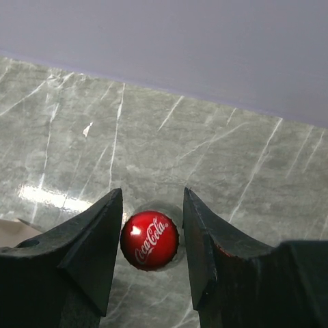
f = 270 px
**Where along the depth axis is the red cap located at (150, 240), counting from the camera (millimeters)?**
121 millimeters.

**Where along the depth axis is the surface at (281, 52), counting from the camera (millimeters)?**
285 millimeters.

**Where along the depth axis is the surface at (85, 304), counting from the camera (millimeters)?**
83 millimeters.

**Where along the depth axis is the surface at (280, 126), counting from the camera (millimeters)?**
394 millimeters.

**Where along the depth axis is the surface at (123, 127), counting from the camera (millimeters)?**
398 millimeters.

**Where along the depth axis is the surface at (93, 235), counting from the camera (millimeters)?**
91 millimeters.

